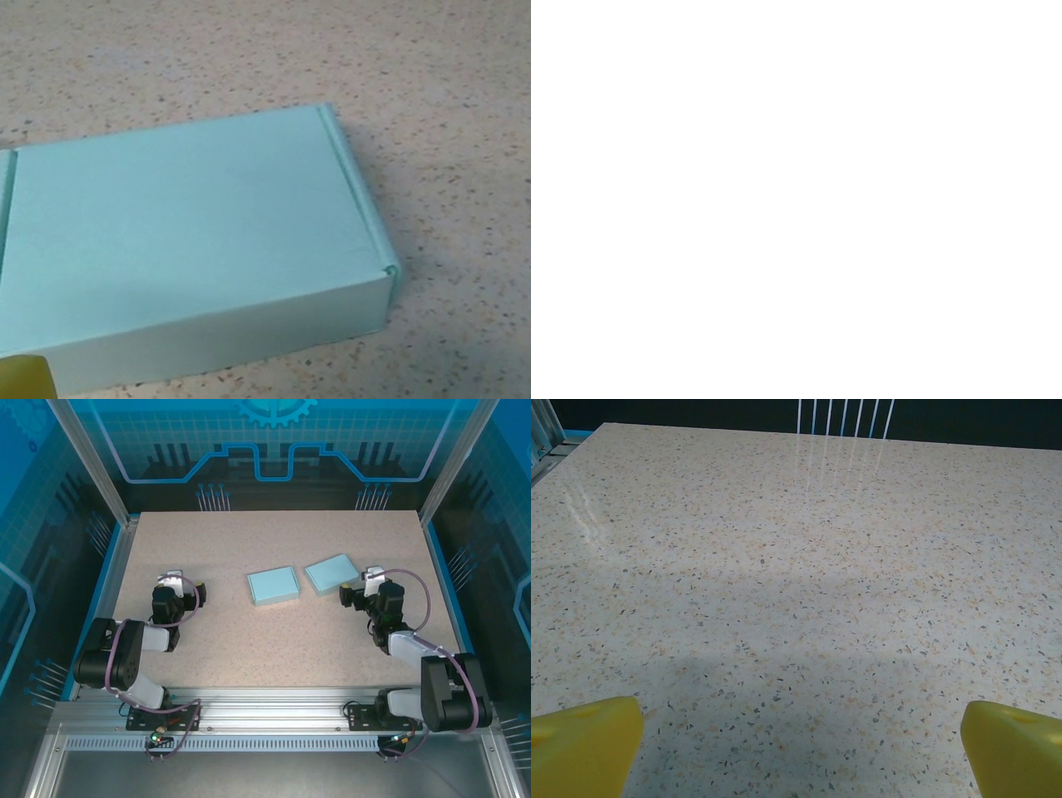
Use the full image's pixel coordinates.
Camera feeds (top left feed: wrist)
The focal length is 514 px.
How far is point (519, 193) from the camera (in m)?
0.274
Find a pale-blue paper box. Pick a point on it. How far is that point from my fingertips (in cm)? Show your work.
Where the fingertips would meet: at (306, 381), depth ≈ 9.3 cm
Pale-blue paper box: at (180, 245), depth ≈ 19.7 cm
Ahead = object depth − fingertip depth = 19.7 − 9.3 = 10.4 cm
Right of the fingertips ≈ -4.7 cm
Down from the fingertips ≈ -1.4 cm
Distance = √(ahead² + right² + down²) = √(10.4² + (-4.7)² + (-1.4)²) = 11.5 cm
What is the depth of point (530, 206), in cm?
26.9
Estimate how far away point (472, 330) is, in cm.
22.2
